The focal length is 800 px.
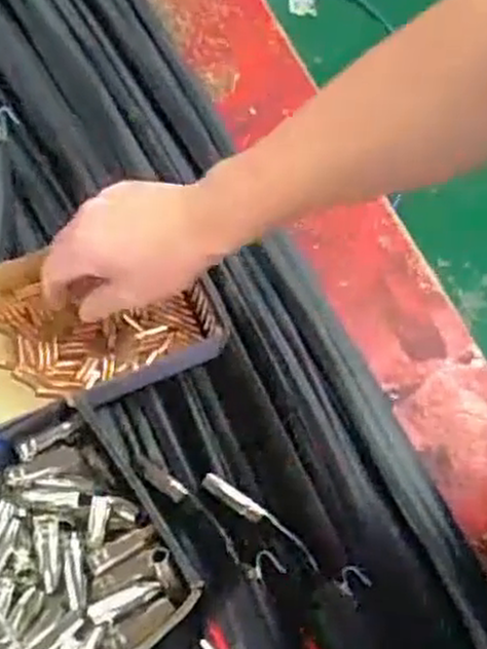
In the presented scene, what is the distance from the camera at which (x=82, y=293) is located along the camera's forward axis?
1.959 feet

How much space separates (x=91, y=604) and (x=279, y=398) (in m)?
0.228

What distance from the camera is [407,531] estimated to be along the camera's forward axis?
2.197 ft

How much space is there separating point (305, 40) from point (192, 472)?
4.607ft

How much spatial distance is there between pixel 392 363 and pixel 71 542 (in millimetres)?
333

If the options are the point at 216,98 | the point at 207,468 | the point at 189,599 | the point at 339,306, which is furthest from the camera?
the point at 216,98

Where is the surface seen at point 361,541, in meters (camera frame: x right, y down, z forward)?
(0.098, 0.180, 0.656)

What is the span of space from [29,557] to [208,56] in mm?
530

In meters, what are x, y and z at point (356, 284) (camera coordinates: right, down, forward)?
(0.106, -0.037, 0.755)

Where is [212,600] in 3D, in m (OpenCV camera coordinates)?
(-0.023, 0.207, 0.592)

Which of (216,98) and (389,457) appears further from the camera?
(216,98)

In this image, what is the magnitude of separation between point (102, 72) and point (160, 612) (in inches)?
20.20

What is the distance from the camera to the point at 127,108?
2.596ft

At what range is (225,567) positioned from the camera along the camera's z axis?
1.953ft

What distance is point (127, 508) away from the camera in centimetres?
57.8

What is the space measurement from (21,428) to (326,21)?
1493 mm

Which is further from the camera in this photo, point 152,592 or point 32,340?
point 32,340

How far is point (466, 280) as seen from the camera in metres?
1.554

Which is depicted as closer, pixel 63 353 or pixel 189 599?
pixel 189 599

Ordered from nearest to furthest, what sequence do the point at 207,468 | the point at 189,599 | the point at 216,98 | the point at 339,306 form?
the point at 189,599
the point at 207,468
the point at 339,306
the point at 216,98

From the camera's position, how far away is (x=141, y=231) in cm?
53.4

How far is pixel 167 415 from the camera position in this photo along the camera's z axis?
2.159 ft

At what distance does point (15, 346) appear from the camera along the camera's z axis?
0.650m
